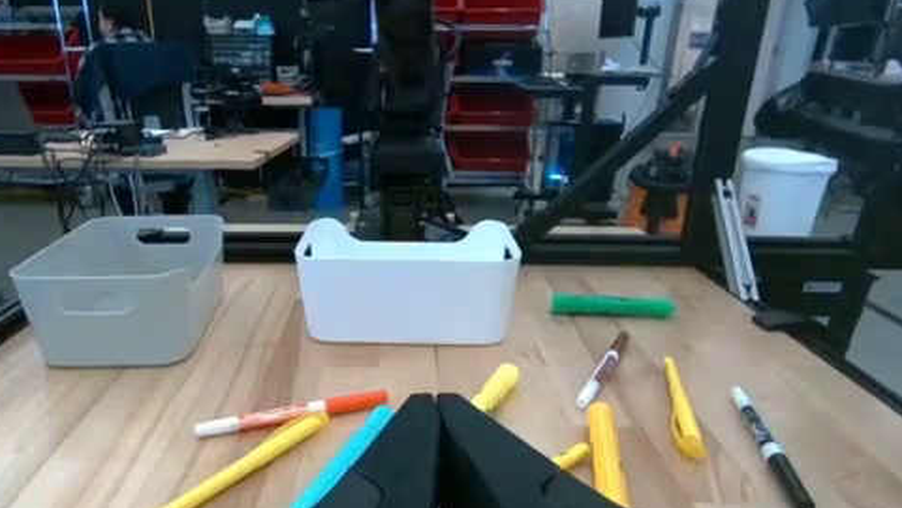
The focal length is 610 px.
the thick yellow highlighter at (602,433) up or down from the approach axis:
Down.
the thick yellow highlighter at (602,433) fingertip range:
31.5cm.
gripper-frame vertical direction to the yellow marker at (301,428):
Down.
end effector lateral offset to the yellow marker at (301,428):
6.6cm to the left.
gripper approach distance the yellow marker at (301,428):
26.2cm.
